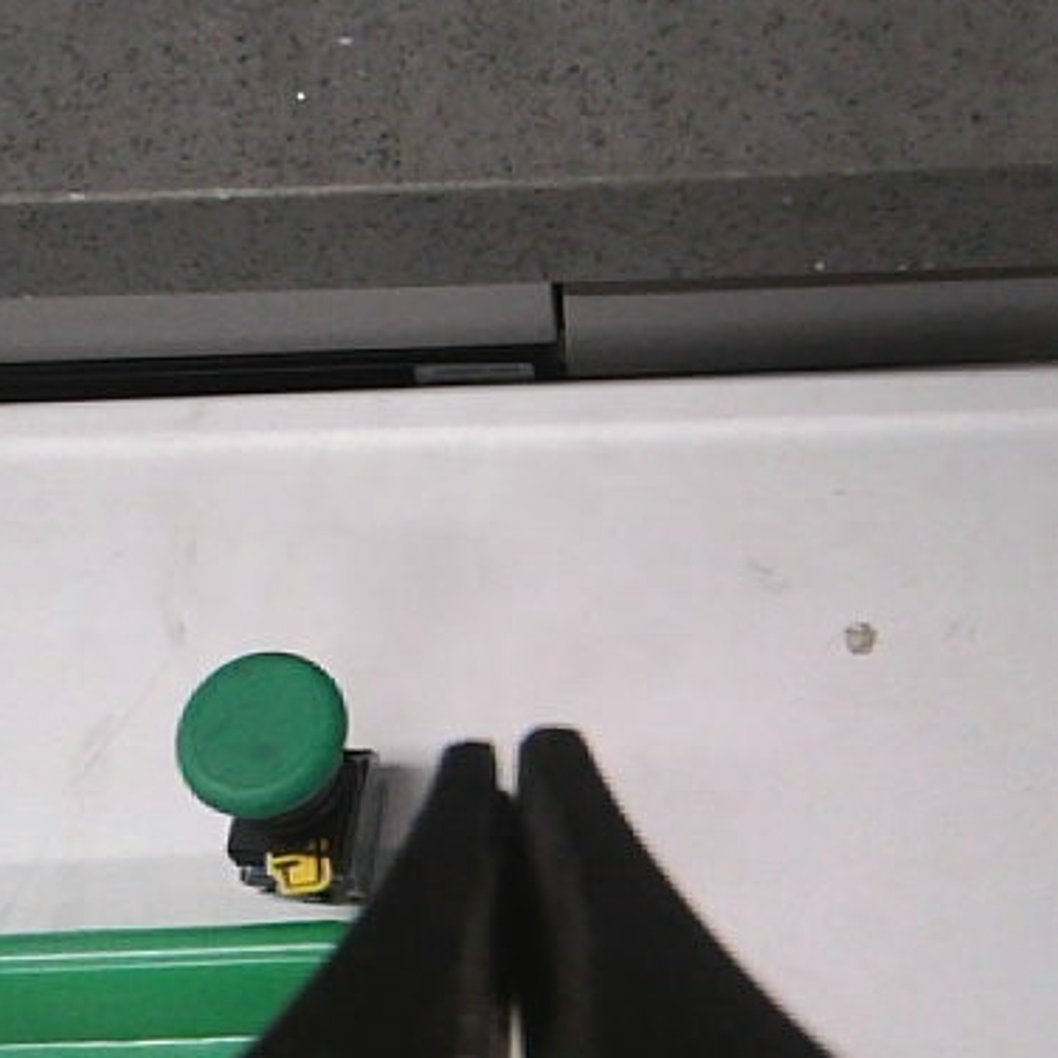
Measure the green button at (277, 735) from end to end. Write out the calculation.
Actual size ≈ 3.6 cm
Edges: (178, 735), (344, 735)
Size in pixels = 344 − 178 = 166 px
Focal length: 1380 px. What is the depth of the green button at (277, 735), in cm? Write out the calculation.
Depth = focal length × actual size / size in pixels = 1380 × 3.6 / 166 = 29.9 cm
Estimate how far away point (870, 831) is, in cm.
36.1
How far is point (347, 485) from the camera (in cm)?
43.1
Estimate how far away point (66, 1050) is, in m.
0.34
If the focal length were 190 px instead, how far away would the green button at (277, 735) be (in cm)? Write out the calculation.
Depth = focal length × actual size / size in pixels = 190 × 3.6 / 166 = 4.1 cm
